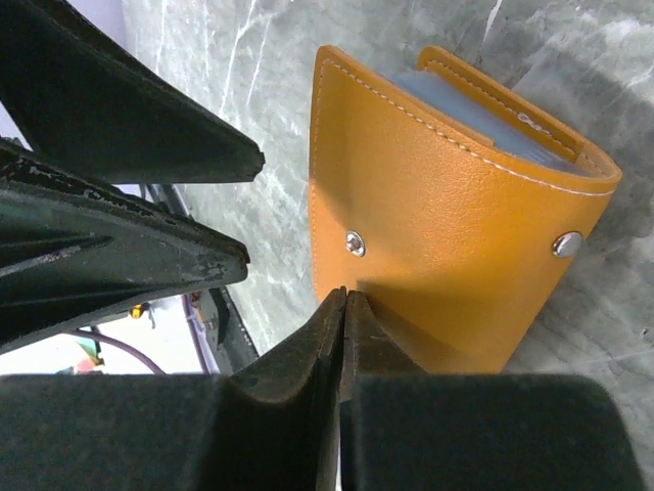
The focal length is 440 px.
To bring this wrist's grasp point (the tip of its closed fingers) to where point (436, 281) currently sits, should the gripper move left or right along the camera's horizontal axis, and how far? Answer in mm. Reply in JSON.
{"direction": "right", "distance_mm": 21}

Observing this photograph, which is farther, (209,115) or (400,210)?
(209,115)

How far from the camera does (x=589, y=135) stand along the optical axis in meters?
0.094

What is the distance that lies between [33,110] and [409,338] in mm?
139

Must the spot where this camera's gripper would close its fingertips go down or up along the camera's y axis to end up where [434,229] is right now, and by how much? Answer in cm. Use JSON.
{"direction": "up", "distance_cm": 2.2}

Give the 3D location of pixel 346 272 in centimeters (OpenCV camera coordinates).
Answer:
(0.7, 0.9, 14.5)

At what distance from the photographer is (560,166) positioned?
9.0 centimetres

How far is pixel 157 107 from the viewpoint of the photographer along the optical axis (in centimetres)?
14.8

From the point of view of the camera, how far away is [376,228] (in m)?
0.123

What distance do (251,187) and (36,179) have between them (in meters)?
0.188

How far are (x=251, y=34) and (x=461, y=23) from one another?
0.150m

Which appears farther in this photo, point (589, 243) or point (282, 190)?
point (282, 190)

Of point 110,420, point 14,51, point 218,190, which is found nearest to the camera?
point 110,420

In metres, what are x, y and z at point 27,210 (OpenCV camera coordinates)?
(-0.068, -0.008, 0.106)

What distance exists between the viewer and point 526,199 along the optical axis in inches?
3.40

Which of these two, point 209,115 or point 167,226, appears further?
point 209,115

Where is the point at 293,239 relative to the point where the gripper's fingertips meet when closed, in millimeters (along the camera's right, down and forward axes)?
(-25, -21, 100)

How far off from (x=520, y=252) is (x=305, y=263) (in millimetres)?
160

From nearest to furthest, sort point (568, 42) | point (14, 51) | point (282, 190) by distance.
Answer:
point (568, 42)
point (14, 51)
point (282, 190)

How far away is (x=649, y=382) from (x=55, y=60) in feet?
0.597

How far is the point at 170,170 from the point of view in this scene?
0.538 ft

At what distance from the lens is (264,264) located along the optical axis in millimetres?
303

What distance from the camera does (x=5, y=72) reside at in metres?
0.142

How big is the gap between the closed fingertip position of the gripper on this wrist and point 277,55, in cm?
13.3

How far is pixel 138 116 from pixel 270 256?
149mm

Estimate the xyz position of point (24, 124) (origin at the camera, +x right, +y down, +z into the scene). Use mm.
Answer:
(-99, -40, 153)

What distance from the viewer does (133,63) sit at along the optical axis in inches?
5.68
